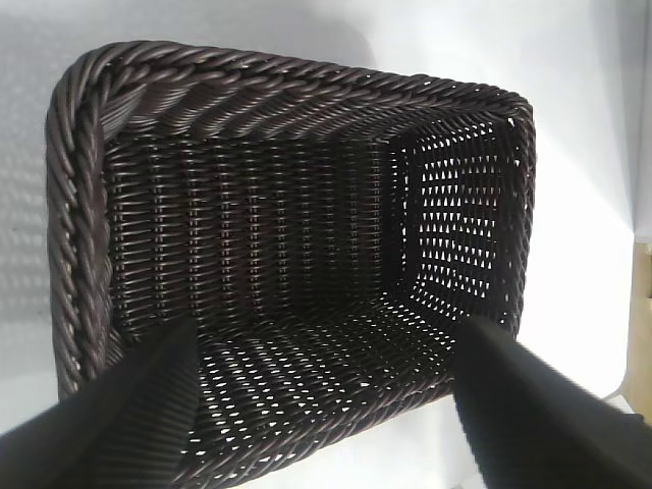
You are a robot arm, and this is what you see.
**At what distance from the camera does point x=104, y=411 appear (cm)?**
Around 7.7 cm.

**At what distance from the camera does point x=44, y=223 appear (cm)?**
Around 26.8 cm.

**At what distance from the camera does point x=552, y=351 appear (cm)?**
Around 58.1 cm.

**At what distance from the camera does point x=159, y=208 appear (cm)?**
Around 28.9 cm.

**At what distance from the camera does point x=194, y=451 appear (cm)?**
Around 22.5 cm.

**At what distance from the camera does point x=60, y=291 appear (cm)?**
Around 18.4 cm.

